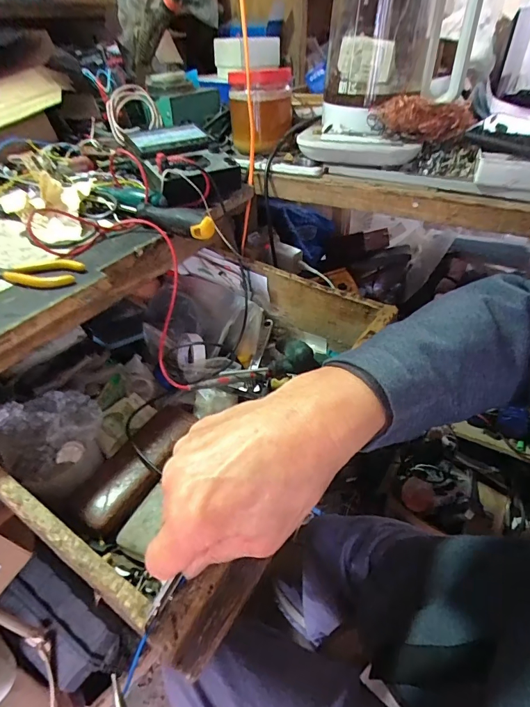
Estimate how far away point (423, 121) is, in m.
0.490
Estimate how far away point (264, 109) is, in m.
0.539
